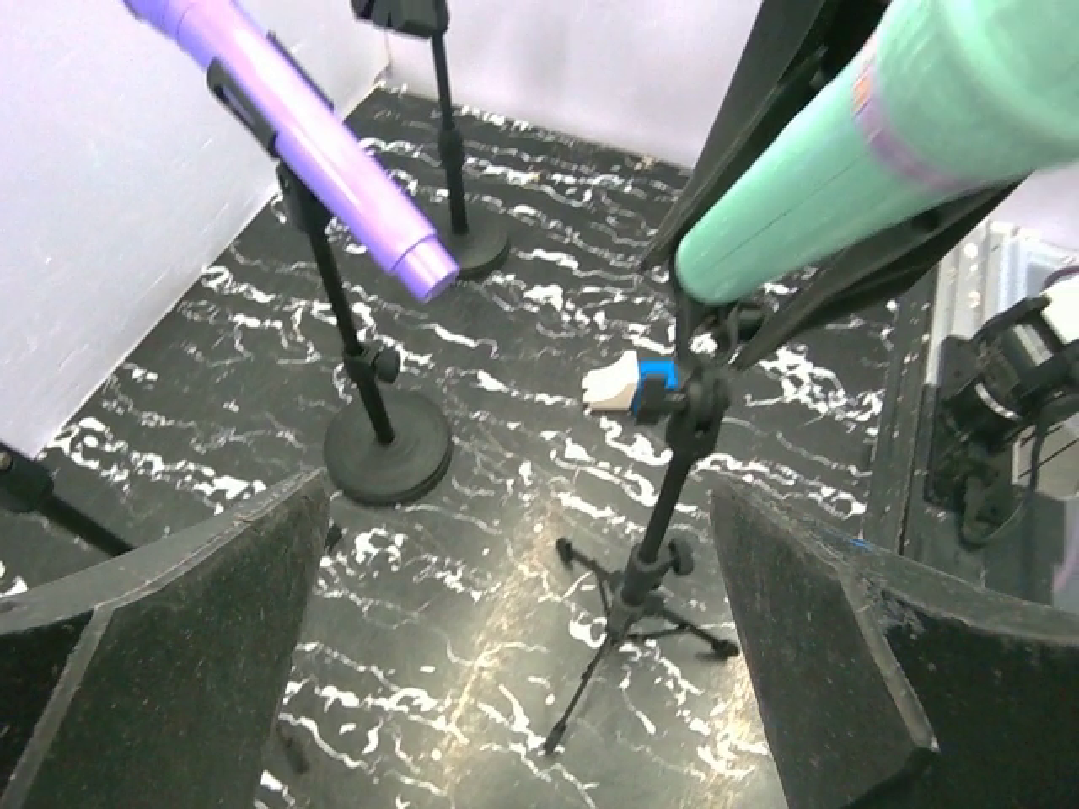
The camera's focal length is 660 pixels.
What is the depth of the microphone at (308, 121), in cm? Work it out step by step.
True size ≈ 3.7 cm
Edge pixels: (273, 156), (328, 102)
Size in the image = √((328 - 273)² + (156 - 102)²) = 77 px
Depth = focal length · true size / size in the image = 660 · 3.7 / 77 = 31.7 cm
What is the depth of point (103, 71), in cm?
54.4
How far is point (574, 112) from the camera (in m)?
0.846
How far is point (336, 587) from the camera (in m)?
0.535
